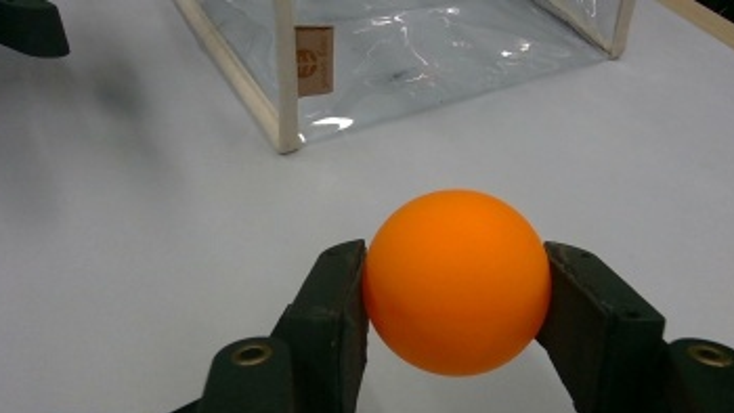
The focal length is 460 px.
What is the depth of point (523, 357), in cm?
17.3
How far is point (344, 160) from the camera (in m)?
0.225
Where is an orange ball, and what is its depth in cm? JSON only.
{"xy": [456, 281], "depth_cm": 7.1}
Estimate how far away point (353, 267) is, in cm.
8.1
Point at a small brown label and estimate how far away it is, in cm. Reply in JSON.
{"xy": [313, 36], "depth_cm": 19.1}
